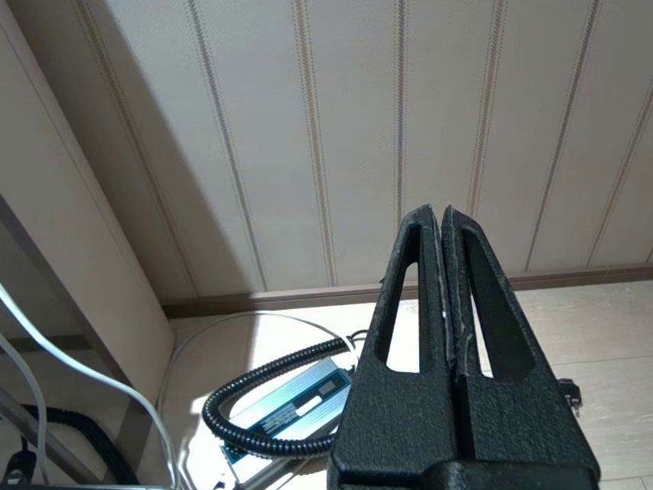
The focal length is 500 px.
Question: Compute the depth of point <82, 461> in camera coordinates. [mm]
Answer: 778 mm

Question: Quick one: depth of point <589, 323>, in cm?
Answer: 81.9 cm

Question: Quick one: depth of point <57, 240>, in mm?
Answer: 615 mm

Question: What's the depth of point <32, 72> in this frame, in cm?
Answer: 60.6 cm

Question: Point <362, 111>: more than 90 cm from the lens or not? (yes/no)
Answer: no

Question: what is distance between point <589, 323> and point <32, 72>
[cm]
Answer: 89.0 cm

